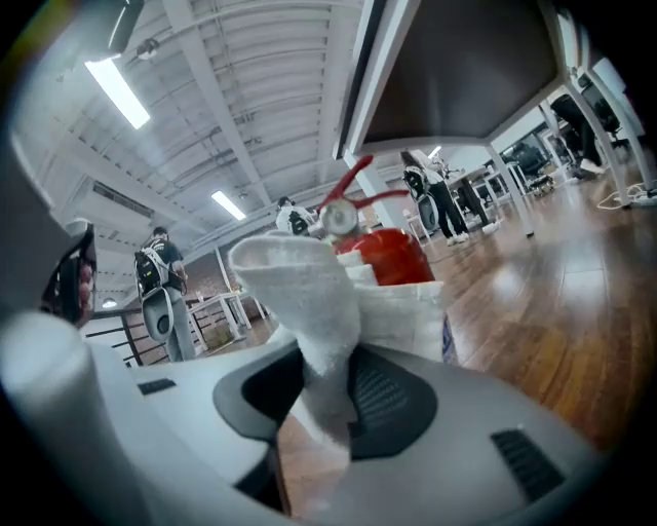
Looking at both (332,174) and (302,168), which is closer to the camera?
(302,168)

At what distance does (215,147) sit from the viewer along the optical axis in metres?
1.87

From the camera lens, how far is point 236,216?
3.28 m

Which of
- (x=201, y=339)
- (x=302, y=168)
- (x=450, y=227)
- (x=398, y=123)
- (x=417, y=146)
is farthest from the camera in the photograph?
(x=302, y=168)

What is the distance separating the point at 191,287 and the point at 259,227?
2.77 meters

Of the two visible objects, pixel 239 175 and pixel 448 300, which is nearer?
pixel 448 300

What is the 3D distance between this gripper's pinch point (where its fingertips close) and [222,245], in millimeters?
4970

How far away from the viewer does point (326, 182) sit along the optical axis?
13.484 ft

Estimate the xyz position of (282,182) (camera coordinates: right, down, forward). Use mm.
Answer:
(-1147, -2014, 3669)

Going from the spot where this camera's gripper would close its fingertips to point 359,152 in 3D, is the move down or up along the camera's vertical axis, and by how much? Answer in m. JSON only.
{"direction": "up", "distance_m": 0.387}

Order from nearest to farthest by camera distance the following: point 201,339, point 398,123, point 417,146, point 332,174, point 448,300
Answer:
point 398,123
point 417,146
point 448,300
point 201,339
point 332,174

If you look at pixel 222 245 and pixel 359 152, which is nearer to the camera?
pixel 359 152

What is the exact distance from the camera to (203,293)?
376.2 cm

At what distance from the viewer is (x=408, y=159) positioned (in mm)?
1622

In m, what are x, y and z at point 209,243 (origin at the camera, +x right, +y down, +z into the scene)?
(-3.470, -0.488, 3.935)

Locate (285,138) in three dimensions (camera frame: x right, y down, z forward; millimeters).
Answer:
(-773, -2283, 2403)

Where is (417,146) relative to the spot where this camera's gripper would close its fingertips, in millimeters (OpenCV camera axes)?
(368, -511, 381)

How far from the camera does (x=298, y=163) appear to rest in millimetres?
3250

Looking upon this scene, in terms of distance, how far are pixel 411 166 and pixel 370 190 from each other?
1.76 metres

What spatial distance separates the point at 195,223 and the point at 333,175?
12.641ft

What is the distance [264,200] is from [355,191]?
273.5 centimetres

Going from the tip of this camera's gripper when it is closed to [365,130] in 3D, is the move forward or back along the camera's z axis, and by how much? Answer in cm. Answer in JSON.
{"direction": "forward", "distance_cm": 22.7}

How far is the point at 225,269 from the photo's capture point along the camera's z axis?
3.93 m

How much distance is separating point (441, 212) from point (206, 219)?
4.99m

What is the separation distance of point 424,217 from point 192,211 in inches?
181.36

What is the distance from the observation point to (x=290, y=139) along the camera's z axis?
2.47 metres

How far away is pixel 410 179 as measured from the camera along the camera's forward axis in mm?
1696
